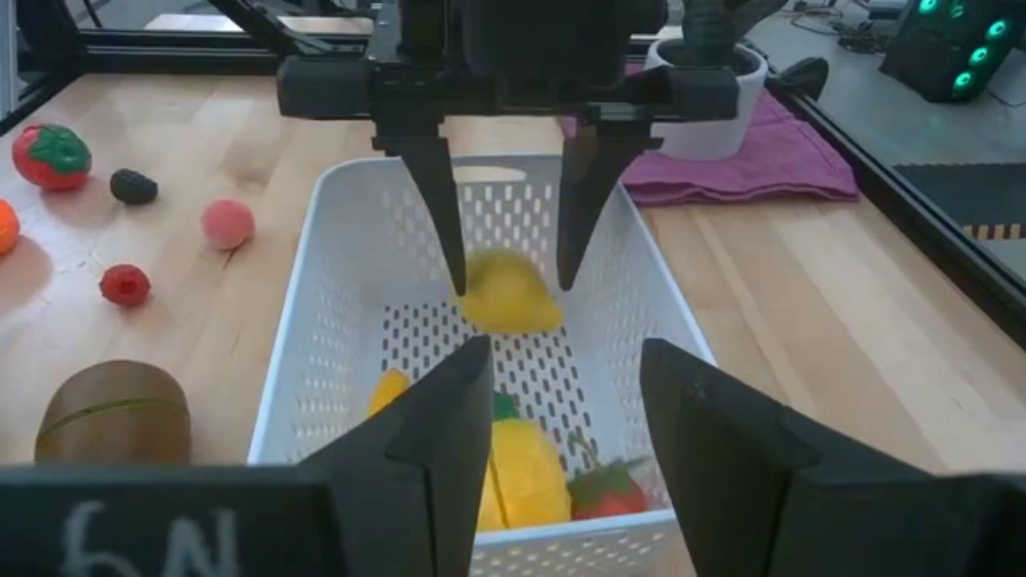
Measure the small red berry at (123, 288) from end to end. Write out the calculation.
Physical span: about 2.3 cm
Edges: (116, 303), (134, 267)
Apparent span = sqrt((134 - 116)^2 + (303 - 267)^2) = 40 px
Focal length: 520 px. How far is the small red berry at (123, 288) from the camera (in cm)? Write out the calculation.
Distance = focal length * physical span / apparent span = 520 * 2.3 / 40 = 29.9 cm
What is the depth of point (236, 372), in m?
0.277
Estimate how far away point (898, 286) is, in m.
0.355
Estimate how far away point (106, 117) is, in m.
0.471
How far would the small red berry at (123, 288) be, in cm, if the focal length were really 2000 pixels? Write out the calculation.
Distance = focal length * physical span / apparent span = 2000 * 2.3 / 40 = 115.0 cm
